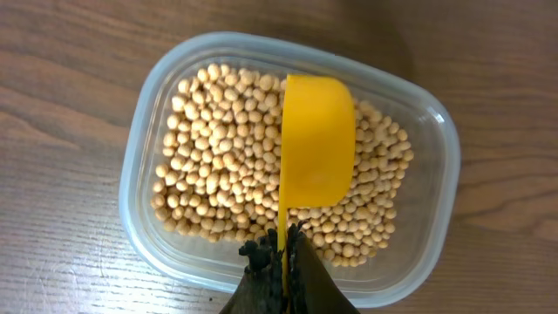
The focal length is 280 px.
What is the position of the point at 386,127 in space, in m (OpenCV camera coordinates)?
(0.064, -0.016, 0.165)

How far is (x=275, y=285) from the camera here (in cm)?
6.9

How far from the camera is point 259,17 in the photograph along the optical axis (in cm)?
19.7

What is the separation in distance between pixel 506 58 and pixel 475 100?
1.77 inches

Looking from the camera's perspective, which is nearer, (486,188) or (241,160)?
(241,160)

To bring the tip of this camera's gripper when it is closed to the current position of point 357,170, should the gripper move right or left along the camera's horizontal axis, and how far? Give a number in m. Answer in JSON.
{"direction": "right", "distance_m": 0.047}

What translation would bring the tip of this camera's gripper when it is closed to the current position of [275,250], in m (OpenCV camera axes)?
(0.000, -0.007, -0.013)

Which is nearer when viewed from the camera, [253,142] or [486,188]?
[253,142]

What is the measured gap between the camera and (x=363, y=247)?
16.5cm

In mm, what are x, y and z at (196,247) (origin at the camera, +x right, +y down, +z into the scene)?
(-40, 46, 143)

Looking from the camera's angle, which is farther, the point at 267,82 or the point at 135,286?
the point at 135,286

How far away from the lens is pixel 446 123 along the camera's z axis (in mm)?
142

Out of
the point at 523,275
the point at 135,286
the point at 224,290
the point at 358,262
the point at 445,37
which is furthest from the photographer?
the point at 523,275

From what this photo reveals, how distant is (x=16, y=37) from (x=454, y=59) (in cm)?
30.7

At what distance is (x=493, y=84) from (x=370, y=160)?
0.502ft

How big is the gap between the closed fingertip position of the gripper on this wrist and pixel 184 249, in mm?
62

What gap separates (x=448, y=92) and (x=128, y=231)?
24.0 centimetres

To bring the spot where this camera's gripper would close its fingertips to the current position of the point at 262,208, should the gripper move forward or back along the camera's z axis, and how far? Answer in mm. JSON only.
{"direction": "forward", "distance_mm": 65}

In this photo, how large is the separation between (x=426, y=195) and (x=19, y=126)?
24.9cm

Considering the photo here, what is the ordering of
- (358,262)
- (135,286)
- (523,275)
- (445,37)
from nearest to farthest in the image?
(358,262), (135,286), (445,37), (523,275)

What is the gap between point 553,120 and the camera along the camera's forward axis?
0.240m

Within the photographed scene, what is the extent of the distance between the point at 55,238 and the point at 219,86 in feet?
0.497

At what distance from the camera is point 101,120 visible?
184mm

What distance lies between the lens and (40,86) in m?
0.178

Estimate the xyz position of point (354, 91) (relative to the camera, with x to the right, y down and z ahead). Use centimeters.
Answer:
(4.2, -3.4, 15.1)

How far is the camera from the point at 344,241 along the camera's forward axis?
163 millimetres

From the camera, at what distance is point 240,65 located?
0.141m
